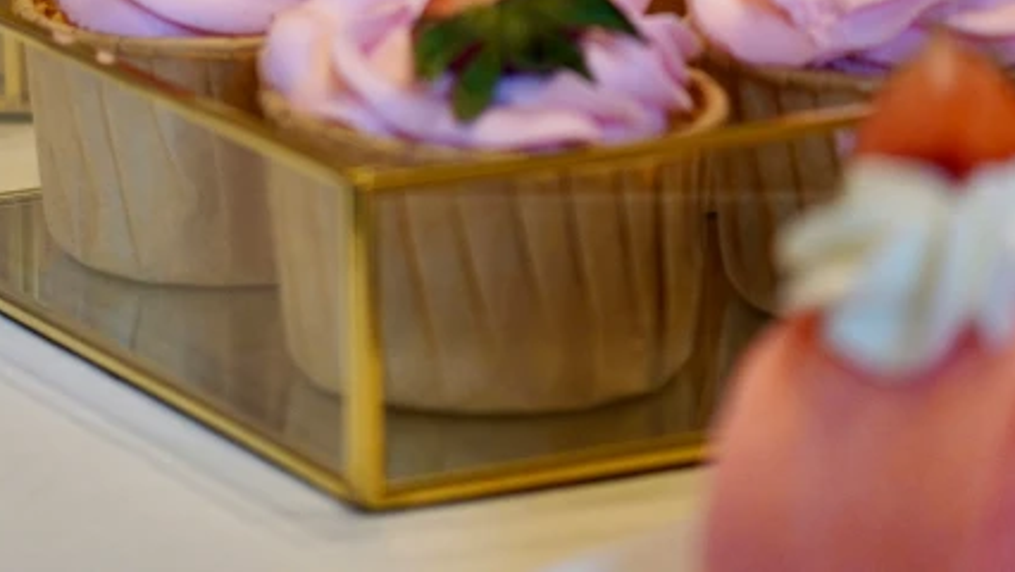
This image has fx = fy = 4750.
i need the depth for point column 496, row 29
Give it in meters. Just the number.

0.674

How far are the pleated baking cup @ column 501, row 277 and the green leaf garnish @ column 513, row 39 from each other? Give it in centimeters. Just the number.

3.5

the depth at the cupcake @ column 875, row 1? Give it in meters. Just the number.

0.713

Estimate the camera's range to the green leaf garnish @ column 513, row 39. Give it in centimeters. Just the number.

67.2

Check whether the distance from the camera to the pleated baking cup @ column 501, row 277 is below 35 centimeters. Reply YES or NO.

NO.

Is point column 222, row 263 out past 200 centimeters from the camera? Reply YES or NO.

NO.

